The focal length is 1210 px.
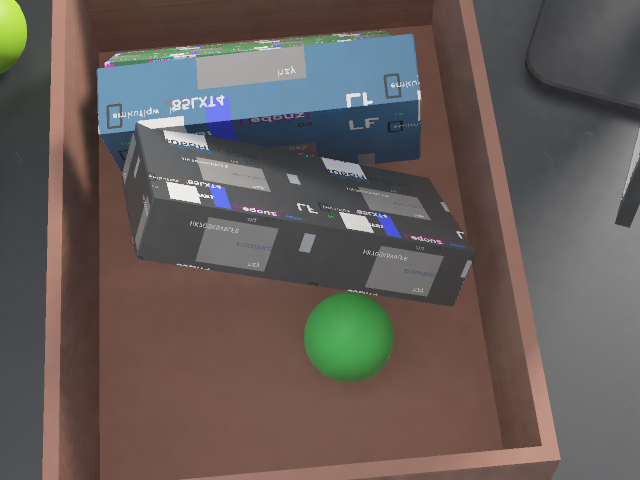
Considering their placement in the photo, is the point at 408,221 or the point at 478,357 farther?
the point at 478,357

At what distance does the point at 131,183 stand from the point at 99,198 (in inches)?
6.70

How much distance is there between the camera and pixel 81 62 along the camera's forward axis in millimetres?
795

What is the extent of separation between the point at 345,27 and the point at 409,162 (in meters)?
0.12

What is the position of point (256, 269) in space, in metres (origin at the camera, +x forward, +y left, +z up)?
(0.636, 0.034, -0.016)

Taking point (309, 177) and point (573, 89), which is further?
point (573, 89)

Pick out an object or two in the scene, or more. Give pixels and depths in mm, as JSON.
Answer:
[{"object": "box", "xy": [291, 217], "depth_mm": 629}]

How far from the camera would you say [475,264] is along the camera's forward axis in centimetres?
77.5

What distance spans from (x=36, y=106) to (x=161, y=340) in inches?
8.28

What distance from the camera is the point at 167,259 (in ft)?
2.04

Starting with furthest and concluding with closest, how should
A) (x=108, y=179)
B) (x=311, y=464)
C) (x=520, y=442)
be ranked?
(x=108, y=179), (x=311, y=464), (x=520, y=442)

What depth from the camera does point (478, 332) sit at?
76.7cm

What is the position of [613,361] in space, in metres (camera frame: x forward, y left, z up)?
(0.759, -0.185, -0.076)

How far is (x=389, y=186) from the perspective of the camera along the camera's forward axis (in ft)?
2.31

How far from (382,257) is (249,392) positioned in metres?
0.15

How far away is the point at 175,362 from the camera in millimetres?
761

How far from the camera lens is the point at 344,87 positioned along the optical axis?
670mm

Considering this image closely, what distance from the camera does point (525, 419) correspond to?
0.65m
